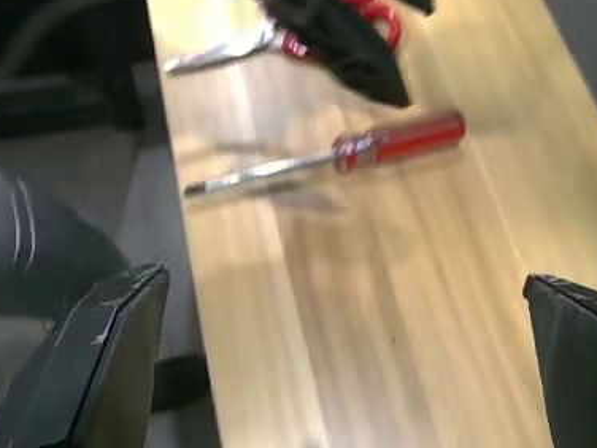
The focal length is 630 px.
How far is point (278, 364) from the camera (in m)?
0.344
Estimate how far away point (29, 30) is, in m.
1.023
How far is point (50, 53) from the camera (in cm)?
108.1
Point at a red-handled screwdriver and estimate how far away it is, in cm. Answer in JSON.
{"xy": [381, 145], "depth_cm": 39.4}
